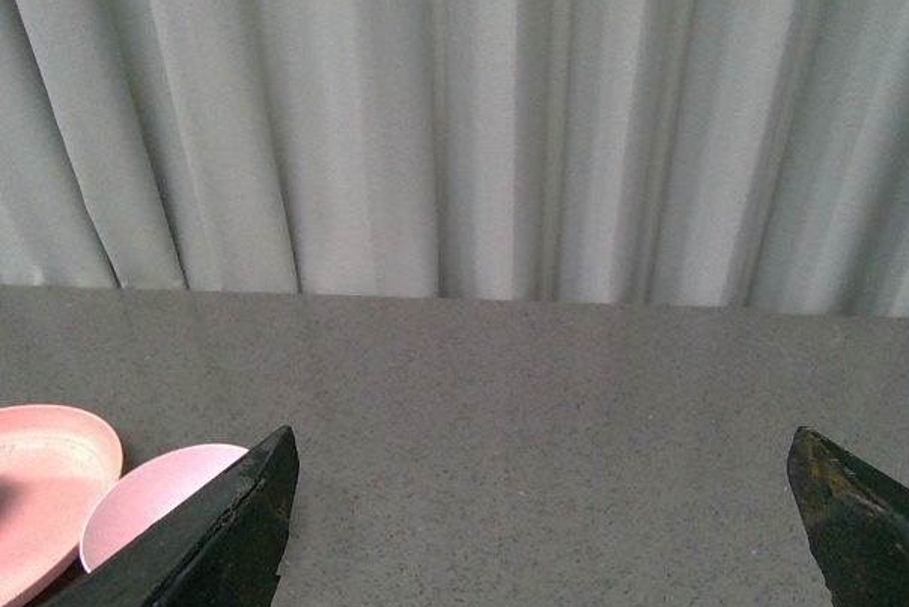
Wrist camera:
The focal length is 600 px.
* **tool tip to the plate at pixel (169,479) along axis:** 9.4 inches
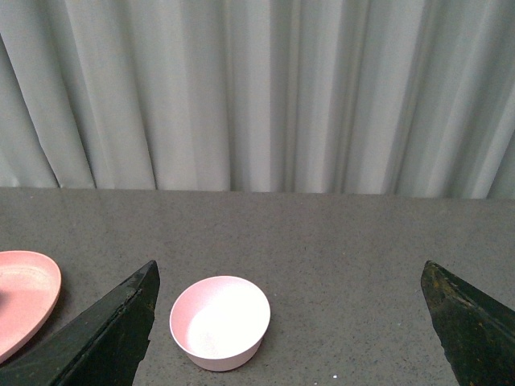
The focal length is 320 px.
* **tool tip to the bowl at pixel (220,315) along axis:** 8.8 inches
